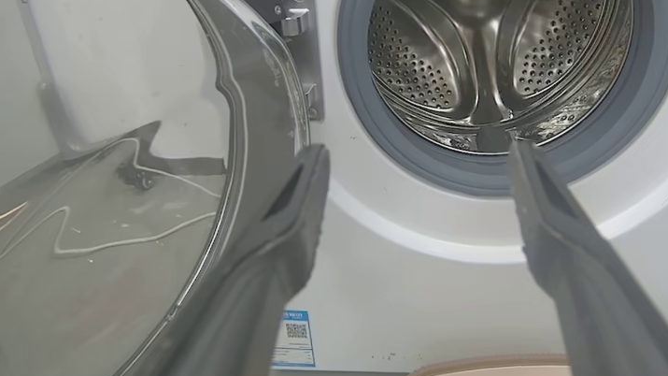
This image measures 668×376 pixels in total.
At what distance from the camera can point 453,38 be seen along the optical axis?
31.00 inches

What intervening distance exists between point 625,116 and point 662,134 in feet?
0.159

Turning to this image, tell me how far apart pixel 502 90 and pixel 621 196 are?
1.298 ft

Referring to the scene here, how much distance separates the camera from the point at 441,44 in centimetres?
79.4

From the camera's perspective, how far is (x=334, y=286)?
1.980ft

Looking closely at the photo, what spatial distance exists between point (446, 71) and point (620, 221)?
1.437 ft

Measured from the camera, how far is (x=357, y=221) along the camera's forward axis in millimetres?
545

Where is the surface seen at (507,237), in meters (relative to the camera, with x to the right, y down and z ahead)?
(0.207, 0.061, 0.536)

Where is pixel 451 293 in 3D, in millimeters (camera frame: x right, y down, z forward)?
(146, 132, 578)

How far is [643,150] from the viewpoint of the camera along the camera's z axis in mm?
447

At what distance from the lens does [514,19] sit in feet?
2.450

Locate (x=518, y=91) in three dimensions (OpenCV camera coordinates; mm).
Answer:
(341, -180, 804)

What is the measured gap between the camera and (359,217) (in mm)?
546

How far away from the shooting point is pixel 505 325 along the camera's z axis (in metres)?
0.592

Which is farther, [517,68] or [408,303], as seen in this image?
[517,68]

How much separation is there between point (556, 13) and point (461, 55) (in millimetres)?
184

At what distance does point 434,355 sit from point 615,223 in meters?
0.302

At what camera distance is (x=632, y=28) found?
41.1cm

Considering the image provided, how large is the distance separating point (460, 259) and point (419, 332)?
0.134 meters
